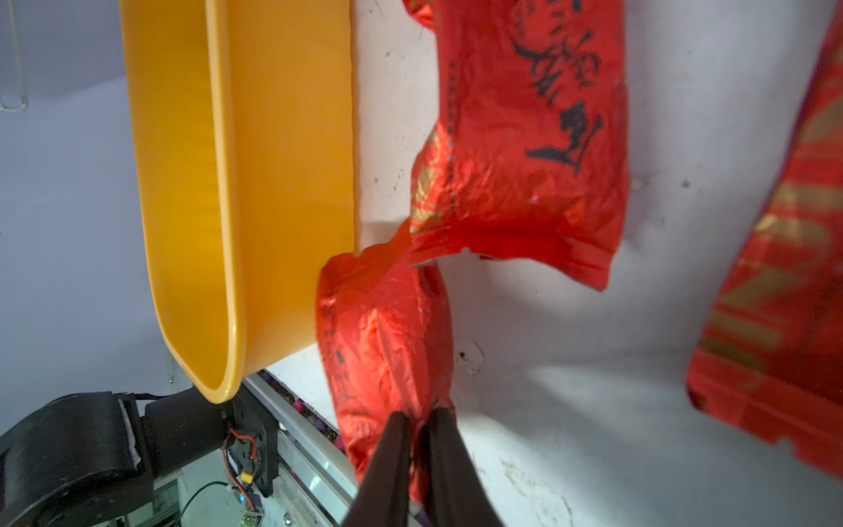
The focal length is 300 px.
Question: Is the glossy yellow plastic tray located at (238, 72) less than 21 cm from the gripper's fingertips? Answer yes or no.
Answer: Yes.

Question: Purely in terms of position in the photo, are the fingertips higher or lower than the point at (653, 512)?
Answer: Higher.

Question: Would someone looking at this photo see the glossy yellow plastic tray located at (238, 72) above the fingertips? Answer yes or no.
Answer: Yes.

